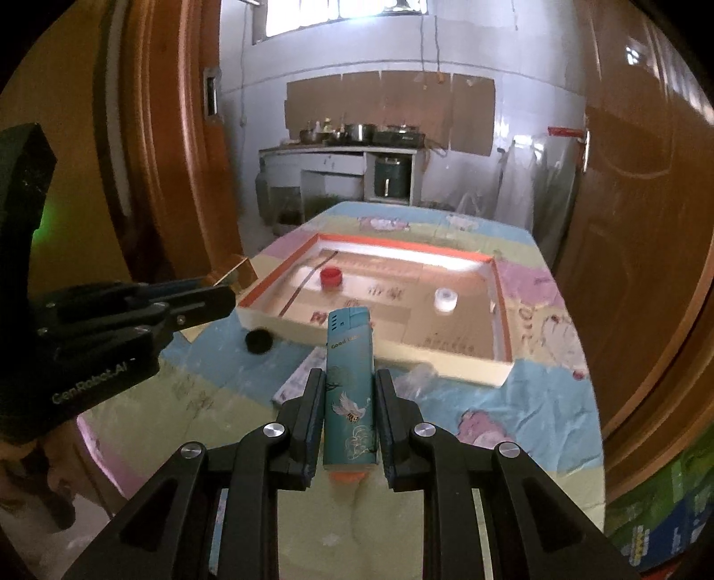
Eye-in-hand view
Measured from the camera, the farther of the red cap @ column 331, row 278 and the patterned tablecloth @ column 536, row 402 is the red cap.
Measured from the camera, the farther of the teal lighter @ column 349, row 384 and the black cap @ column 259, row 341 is the black cap.
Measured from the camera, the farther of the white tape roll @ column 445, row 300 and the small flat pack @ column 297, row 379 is the white tape roll.
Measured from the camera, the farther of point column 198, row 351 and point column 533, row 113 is point column 533, row 113.
